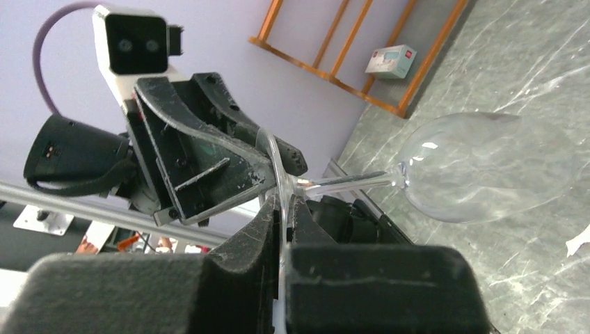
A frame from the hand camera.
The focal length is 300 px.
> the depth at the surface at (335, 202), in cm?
46.4 cm
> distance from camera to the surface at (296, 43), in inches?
25.3 in
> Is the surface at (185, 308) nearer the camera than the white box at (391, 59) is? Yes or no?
yes
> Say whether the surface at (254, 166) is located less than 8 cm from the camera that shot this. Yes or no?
no
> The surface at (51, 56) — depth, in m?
0.556 m
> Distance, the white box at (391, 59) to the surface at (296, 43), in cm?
20.2 cm
